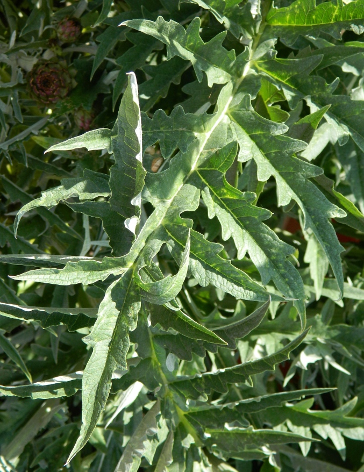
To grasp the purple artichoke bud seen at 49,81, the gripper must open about 6.3 cm.
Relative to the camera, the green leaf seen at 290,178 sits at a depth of 88.3 cm.
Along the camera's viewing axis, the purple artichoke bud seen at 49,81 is 104.9 cm out.
